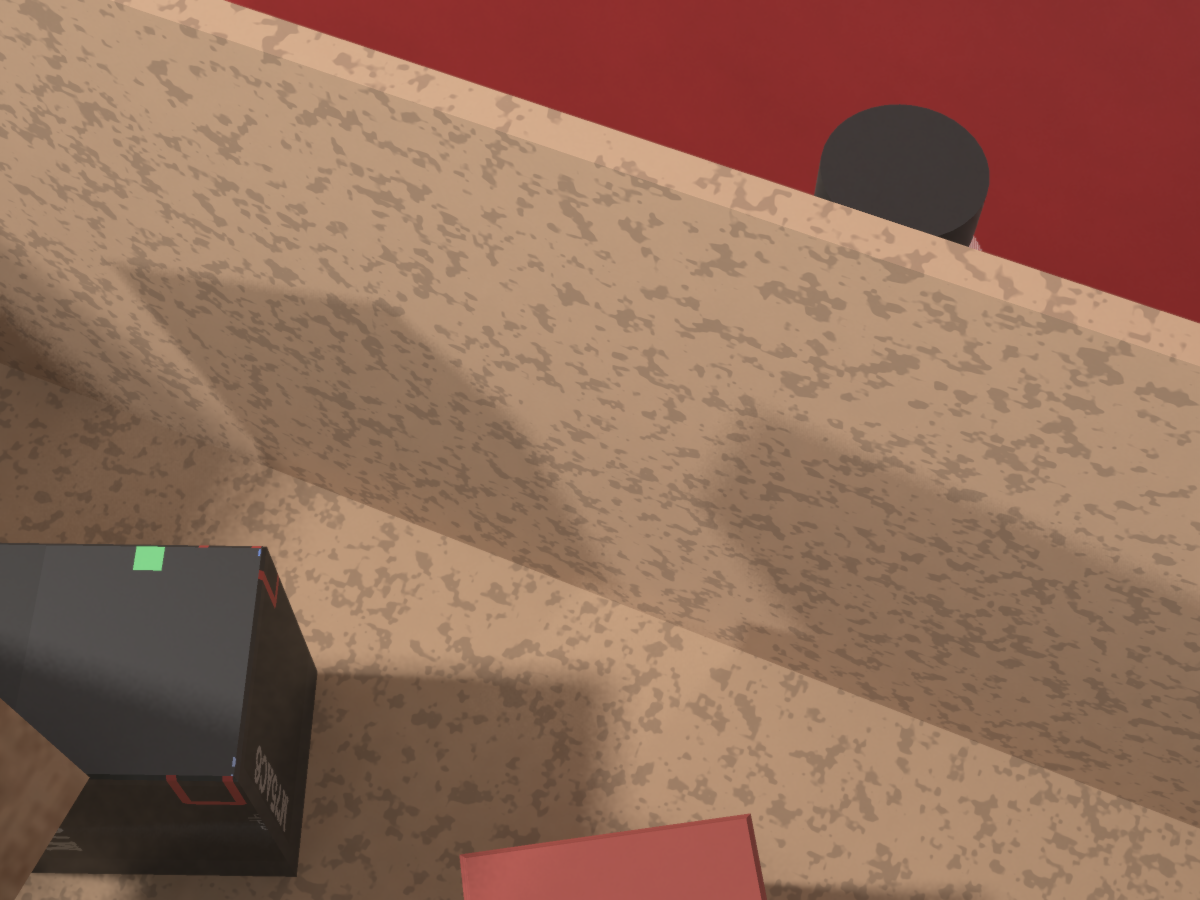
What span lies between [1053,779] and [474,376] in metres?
0.17

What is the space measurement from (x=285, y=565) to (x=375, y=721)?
4.7 centimetres

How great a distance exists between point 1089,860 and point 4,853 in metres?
0.23

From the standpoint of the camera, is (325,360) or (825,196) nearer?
(825,196)

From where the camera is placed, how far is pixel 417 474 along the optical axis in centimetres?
39.5

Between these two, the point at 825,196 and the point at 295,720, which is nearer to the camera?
the point at 825,196

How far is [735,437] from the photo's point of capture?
1.050 feet

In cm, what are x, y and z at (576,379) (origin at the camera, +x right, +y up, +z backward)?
(-0.5, 1.4, -32.6)

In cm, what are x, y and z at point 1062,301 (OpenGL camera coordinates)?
(6.9, 2.2, -25.3)

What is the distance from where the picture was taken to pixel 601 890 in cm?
32.5

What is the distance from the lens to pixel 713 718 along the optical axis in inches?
15.63

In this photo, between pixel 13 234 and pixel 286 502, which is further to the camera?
pixel 286 502

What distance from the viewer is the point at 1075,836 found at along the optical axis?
38.3cm

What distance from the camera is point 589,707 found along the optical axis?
0.40 meters

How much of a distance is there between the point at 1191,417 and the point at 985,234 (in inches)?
18.61

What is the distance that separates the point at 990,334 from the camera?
0.26 meters

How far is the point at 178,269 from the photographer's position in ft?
1.17
